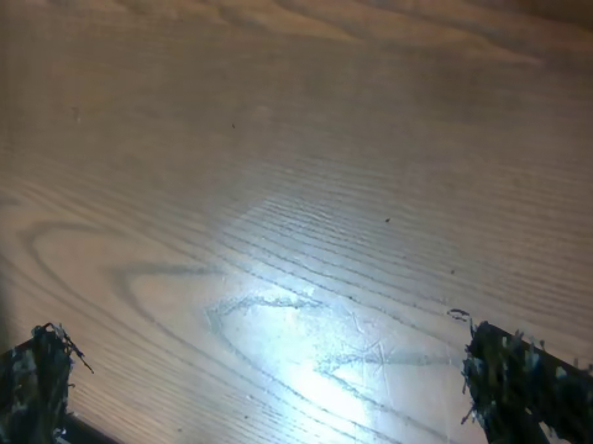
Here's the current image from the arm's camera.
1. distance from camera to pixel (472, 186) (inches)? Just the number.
10.1
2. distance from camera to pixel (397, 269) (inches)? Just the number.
10.8
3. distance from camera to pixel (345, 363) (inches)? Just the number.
11.6
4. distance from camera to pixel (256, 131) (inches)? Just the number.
11.3
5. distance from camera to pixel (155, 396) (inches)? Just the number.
13.6
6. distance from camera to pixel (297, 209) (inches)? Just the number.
11.3
